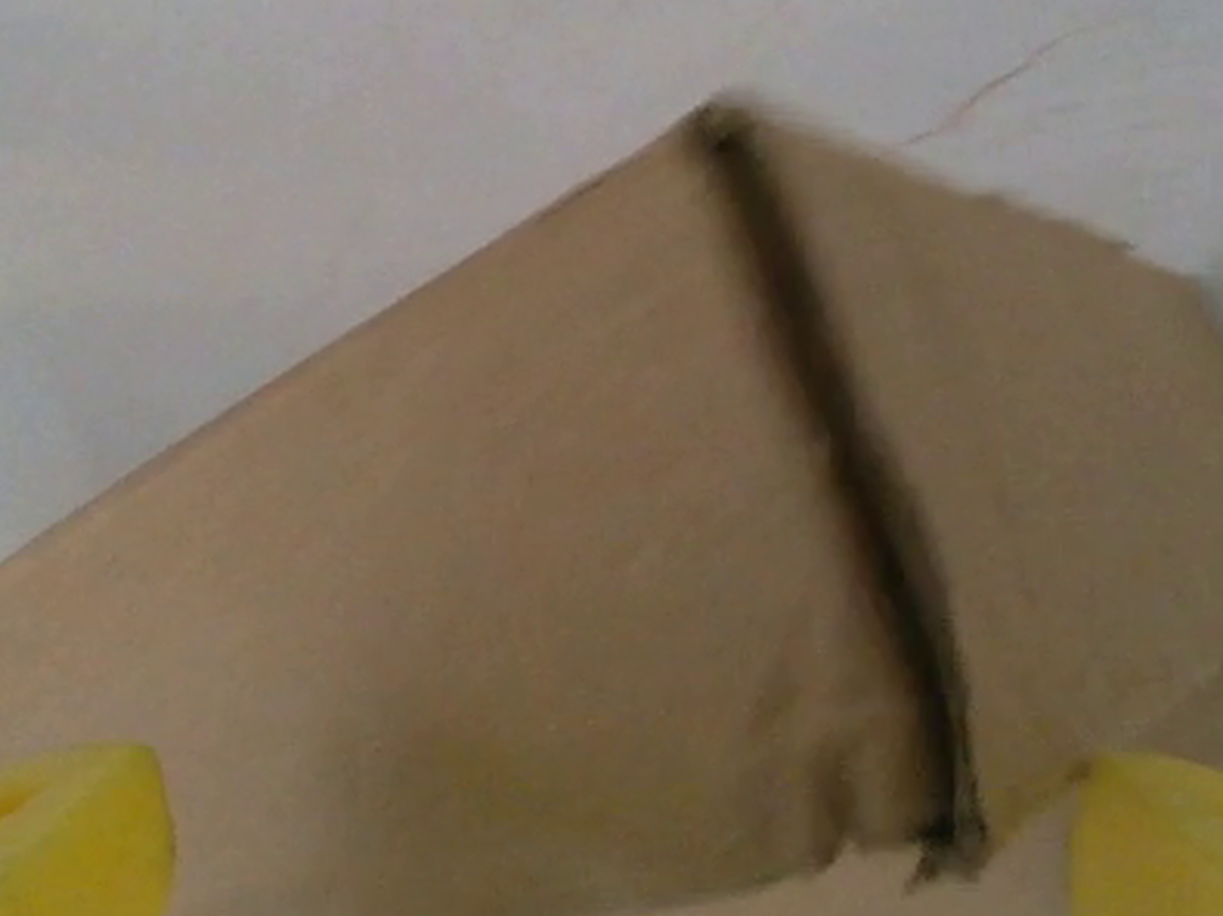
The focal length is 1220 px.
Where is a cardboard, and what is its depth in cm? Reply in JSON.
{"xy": [747, 530], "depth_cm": 9.2}
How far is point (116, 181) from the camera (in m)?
0.402
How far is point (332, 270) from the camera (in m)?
0.341
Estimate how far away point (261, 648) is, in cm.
11.8
